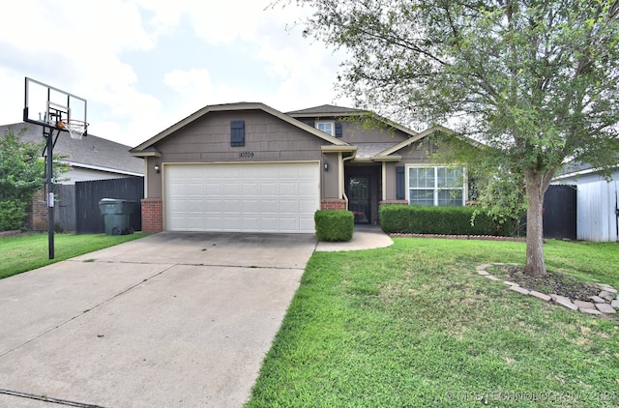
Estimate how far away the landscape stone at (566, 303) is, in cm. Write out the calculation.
Edges: (552, 296), (578, 307)
Physical size ≈ 36.6 cm
Size in pixels = √((578 − 552)² + (307 − 296)²) = 28 px
Focal length ≈ 290 px
Depth = focal length × physical size ÷ size in pixels = 290 × 36.6 ÷ 28 = 379.1 cm
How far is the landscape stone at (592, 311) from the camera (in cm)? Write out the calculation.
Edges: (579, 309), (602, 313)
Physical size ≈ 27.8 cm
Size in pixels = √((602 − 579)² + (313 − 309)²) = 23 px
Depth = focal length × physical size ÷ size in pixels = 290 × 27.8 ÷ 23 = 350.5 cm
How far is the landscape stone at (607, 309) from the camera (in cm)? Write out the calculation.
Edges: (595, 308), (616, 309)
Physical size ≈ 25.5 cm
Size in pixels = √((616 − 595)² + (309 − 308)²) = 21 px
Depth = focal length × physical size ÷ size in pixels = 290 × 25.5 ÷ 21 = 352.1 cm
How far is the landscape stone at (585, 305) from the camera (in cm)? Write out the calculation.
Edges: (574, 303), (594, 306)
Physical size ≈ 26.7 cm
Size in pixels = √((594 − 574)² + (306 − 303)²) = 20 px
Depth = focal length × physical size ÷ size in pixels = 290 × 26.7 ÷ 20 = 387.1 cm
